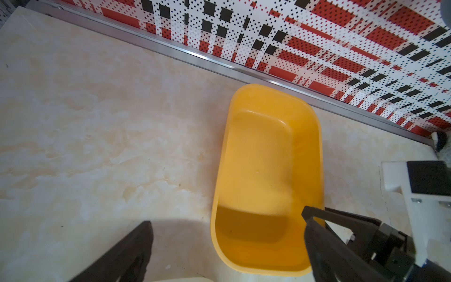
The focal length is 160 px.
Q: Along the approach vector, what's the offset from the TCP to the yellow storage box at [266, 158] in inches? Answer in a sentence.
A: Along the gripper's pointing direction, the yellow storage box at [266, 158] lies ahead of the fingertips by 7.4 in.
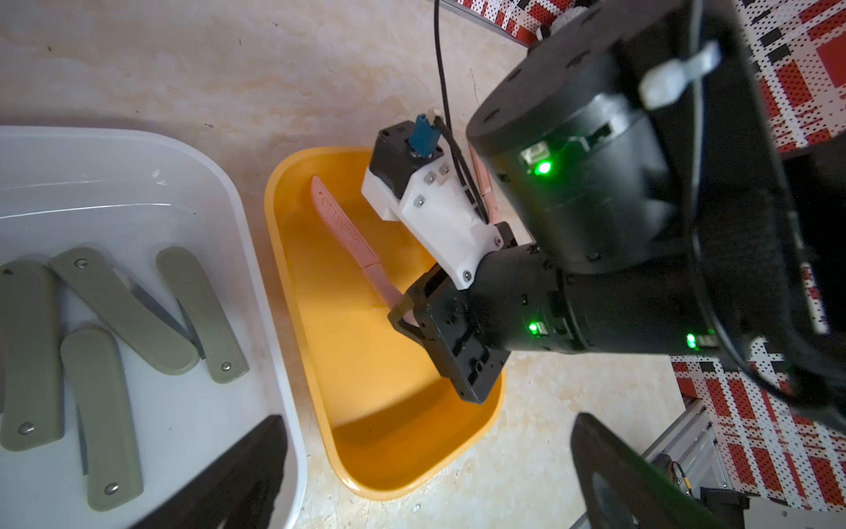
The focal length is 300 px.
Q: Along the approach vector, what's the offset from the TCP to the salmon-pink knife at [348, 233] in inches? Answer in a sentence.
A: Along the gripper's pointing direction, the salmon-pink knife at [348, 233] lies ahead of the fingertips by 6.6 in.
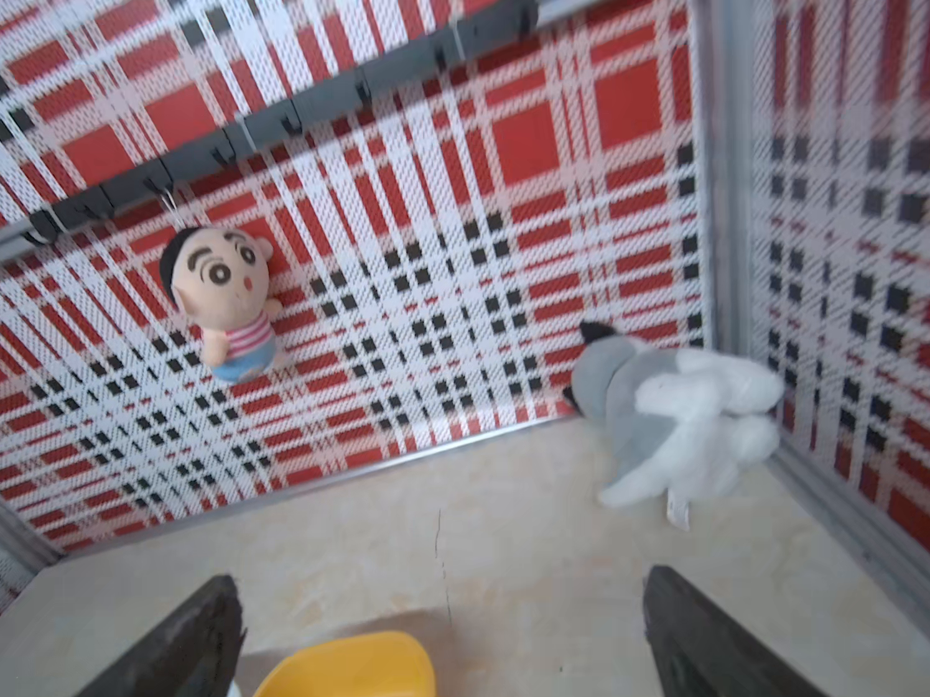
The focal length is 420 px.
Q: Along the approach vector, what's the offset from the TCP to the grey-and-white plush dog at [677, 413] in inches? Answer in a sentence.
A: Along the gripper's pointing direction, the grey-and-white plush dog at [677, 413] lies ahead of the fingertips by 10.8 in.
